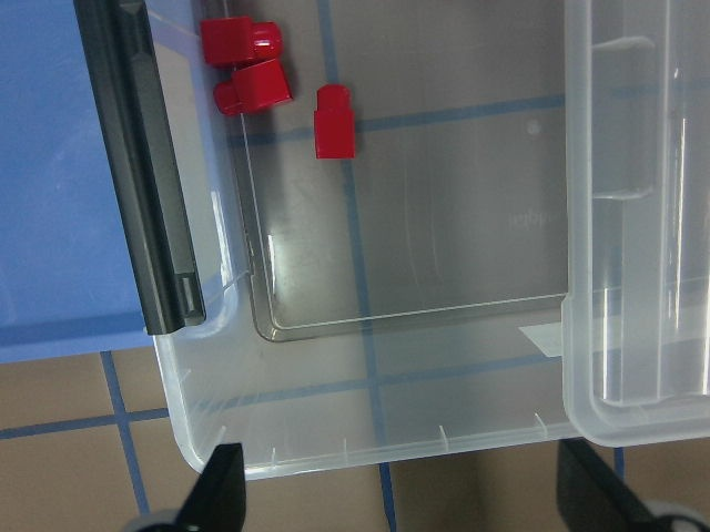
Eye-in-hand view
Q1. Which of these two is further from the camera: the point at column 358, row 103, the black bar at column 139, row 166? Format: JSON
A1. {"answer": "point at column 358, row 103"}

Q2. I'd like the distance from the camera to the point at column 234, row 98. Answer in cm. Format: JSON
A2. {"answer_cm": 39.5}

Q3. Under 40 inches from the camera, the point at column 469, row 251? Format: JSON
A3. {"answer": true}

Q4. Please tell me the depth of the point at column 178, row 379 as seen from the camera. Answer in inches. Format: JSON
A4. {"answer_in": 11.6}

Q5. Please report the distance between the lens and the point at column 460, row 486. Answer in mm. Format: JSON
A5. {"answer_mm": 517}

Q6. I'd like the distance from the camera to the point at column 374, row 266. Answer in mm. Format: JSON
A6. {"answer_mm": 460}

